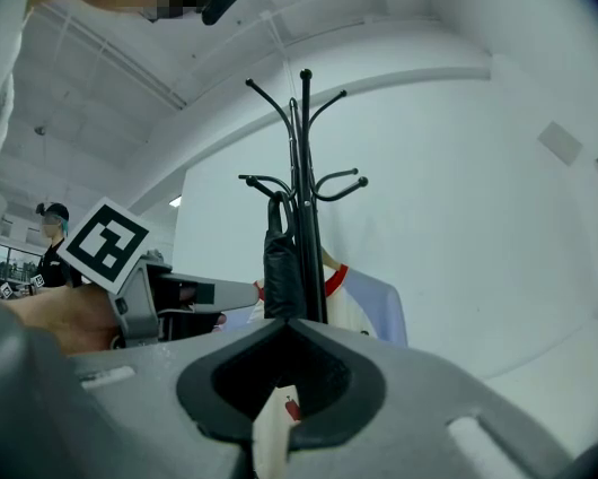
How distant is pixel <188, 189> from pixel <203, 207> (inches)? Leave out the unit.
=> 13.4
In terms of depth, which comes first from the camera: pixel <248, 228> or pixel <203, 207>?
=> pixel <248, 228>
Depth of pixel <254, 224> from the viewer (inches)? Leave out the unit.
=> 32.5
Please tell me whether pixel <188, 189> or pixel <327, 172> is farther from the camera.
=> pixel <188, 189>
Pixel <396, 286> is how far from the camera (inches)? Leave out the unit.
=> 21.1
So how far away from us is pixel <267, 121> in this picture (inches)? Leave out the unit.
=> 38.9
